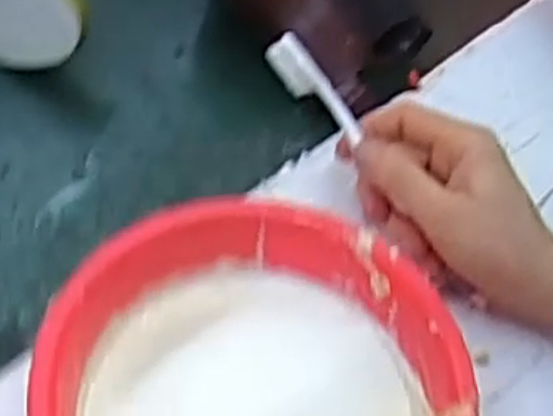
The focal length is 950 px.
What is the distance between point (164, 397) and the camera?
458 mm

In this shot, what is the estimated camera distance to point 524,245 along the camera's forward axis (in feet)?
1.648

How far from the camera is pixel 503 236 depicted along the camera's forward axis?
1.647ft

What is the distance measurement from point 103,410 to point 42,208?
182mm

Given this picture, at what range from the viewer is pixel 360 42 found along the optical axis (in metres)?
0.620

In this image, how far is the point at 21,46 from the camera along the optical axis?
2.044 feet

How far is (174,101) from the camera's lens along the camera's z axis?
0.645 meters

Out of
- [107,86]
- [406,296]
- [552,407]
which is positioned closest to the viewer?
[406,296]

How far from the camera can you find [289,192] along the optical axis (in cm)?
58.2

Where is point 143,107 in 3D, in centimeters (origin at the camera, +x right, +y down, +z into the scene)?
(-8.8, -6.6, 63.3)

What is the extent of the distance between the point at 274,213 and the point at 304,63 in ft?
0.340

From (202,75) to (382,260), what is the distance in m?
0.254

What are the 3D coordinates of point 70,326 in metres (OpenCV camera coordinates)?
(-0.092, 0.053, 0.422)

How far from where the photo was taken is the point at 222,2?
63.9 centimetres

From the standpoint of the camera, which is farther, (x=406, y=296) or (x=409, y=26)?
(x=409, y=26)

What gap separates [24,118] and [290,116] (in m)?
0.174

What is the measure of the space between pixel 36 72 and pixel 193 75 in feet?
0.348

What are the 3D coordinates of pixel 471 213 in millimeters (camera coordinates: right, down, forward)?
(102, 3, 499)

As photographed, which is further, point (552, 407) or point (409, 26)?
point (409, 26)

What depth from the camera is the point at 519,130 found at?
0.613 metres

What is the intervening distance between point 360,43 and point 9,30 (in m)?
0.227

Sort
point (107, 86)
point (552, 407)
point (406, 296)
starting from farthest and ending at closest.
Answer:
point (107, 86) → point (552, 407) → point (406, 296)

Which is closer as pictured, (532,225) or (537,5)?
(532,225)
